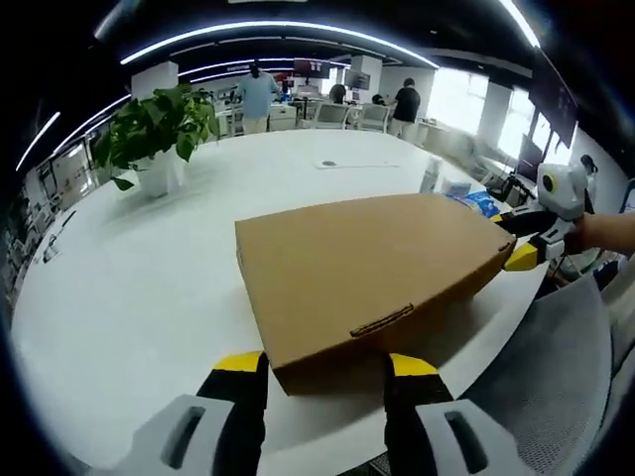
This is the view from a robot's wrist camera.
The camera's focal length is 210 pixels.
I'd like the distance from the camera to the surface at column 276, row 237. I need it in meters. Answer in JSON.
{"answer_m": 0.158}
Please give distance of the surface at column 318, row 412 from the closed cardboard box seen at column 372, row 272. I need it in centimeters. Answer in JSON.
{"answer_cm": 14.0}
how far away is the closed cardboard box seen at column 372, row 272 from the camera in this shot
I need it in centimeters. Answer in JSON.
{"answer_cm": 12.7}
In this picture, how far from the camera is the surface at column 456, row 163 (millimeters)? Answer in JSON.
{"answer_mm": 3711}
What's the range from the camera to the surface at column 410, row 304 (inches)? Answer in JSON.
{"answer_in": 4.2}
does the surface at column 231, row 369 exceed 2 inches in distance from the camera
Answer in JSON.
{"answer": true}
